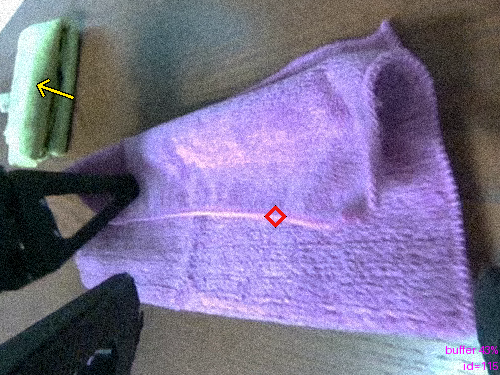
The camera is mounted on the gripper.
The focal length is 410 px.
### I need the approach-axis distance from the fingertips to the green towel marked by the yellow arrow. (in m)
Along the gripper's pointing direction, the green towel marked by the yellow arrow lies ahead of the fingertips by 0.330 metres.

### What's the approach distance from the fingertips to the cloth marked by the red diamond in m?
Looking down the gripper's axis, the fingertips are behind the cloth marked by the red diamond by 0.094 metres.

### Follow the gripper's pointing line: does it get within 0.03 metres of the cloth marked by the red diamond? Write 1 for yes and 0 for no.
0

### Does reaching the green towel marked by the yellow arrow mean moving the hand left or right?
Horizontally, the green towel marked by the yellow arrow is offset from the gripper to the left.

